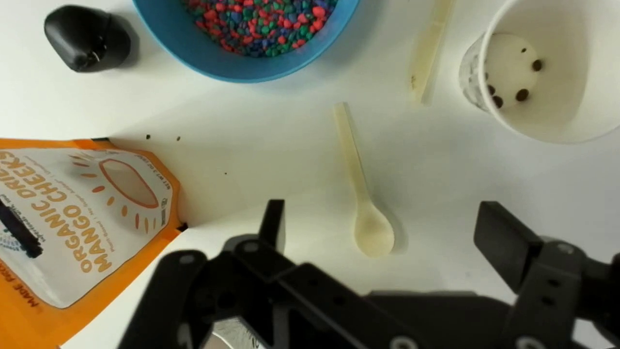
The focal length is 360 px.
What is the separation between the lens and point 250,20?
0.285 metres

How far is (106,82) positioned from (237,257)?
0.315 metres

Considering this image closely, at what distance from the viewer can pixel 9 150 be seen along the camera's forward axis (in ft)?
0.790

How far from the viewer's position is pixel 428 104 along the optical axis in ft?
0.995

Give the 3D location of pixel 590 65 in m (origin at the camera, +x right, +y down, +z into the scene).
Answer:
(0.175, -0.069, 0.224)

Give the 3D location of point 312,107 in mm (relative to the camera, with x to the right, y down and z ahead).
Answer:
(0, -62, 319)

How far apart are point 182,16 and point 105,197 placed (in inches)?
6.02

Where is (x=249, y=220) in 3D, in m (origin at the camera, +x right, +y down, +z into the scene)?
(-0.063, 0.044, 0.353)

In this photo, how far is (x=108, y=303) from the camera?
0.735 ft

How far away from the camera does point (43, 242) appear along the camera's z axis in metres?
0.209

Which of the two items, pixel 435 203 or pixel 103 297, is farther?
pixel 435 203

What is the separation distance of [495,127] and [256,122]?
0.208 meters

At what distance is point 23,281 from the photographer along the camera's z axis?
0.183 meters

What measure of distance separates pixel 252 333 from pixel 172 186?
0.262m

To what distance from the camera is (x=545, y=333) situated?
0.072 m

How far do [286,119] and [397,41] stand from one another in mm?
116

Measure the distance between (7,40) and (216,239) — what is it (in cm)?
28.4

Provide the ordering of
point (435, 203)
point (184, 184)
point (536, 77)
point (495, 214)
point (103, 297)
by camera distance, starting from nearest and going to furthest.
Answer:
1. point (495, 214)
2. point (103, 297)
3. point (536, 77)
4. point (435, 203)
5. point (184, 184)

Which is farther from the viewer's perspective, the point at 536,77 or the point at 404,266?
the point at 404,266

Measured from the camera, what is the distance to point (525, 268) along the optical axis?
0.412ft

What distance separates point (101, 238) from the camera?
0.243 meters

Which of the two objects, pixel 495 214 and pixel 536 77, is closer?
pixel 495 214

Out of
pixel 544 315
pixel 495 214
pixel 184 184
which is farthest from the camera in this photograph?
pixel 184 184
